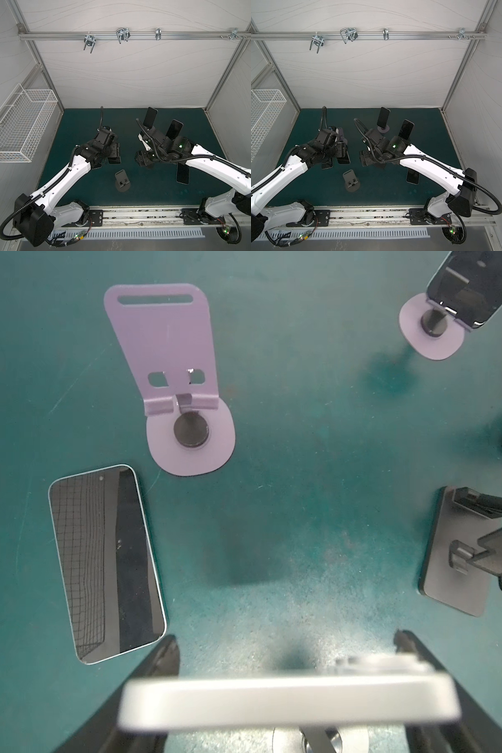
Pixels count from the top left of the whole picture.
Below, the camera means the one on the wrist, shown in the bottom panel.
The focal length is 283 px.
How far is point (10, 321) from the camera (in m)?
0.273
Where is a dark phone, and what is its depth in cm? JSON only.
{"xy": [107, 563], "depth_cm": 24.2}
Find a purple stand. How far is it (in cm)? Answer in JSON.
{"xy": [164, 338], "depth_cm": 18.5}
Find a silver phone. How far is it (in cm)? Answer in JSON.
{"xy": [289, 703], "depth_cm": 5.2}
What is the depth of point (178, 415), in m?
0.280
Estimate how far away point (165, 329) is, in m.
0.180
